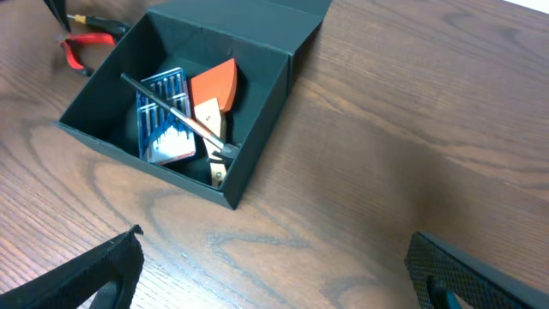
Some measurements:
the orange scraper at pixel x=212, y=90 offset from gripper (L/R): left 7.9 centimetres
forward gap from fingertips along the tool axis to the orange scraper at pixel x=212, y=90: 28.9 centimetres
